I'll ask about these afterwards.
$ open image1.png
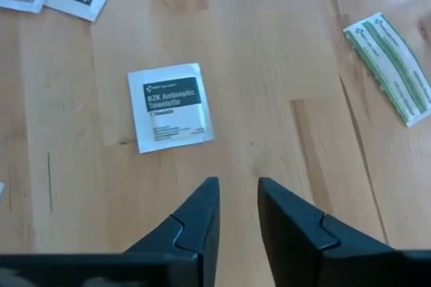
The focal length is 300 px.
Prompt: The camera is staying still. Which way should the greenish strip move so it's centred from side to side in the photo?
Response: left

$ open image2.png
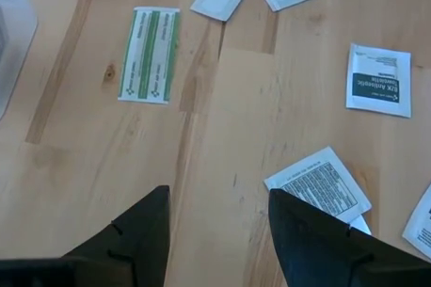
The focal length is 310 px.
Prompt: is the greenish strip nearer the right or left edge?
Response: left

